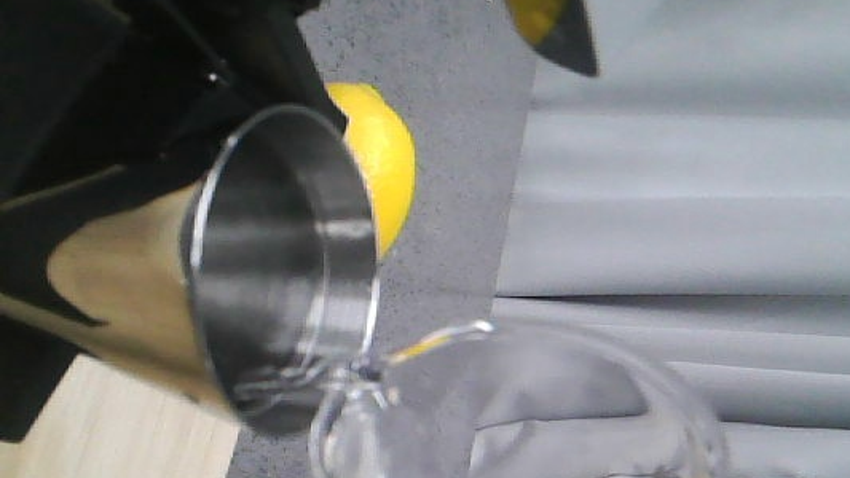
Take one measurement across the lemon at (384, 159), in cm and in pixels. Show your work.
True span ≈ 5.6 cm
Endpoints: (360, 84), (404, 222)
Apparent span = √((404 - 360)² + (222 - 84)²) = 145 px
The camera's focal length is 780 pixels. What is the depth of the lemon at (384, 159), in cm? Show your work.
Distance from the camera = focal length × true span / apparent span = 780 × 5.6 / 145 = 30.1 cm
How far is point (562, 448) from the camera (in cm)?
11.8
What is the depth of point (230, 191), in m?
0.114
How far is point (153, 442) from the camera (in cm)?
28.1
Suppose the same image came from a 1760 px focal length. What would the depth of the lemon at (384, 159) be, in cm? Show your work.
Distance from the camera = focal length × true span / apparent span = 1760 × 5.6 / 145 = 68.0 cm
